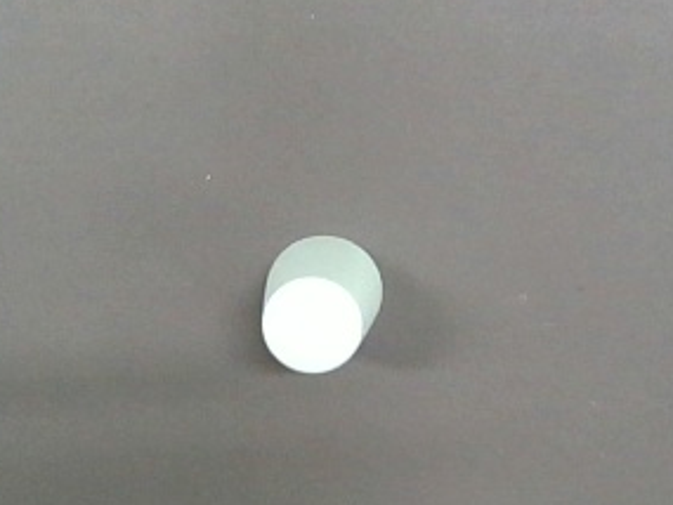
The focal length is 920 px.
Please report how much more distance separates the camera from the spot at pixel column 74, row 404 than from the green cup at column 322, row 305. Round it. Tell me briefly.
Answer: by 5 inches
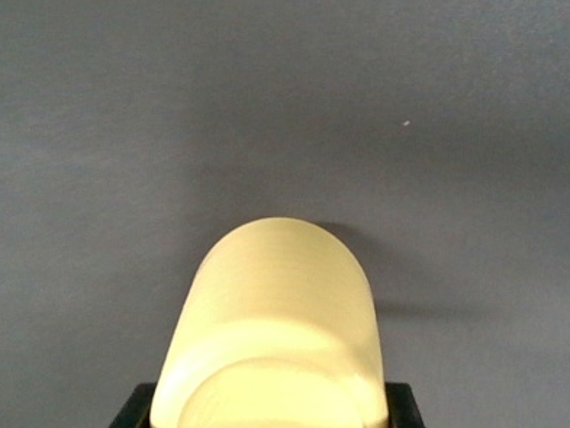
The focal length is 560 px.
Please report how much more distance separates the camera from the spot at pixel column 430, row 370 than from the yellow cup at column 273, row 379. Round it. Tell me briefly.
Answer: by 4 inches
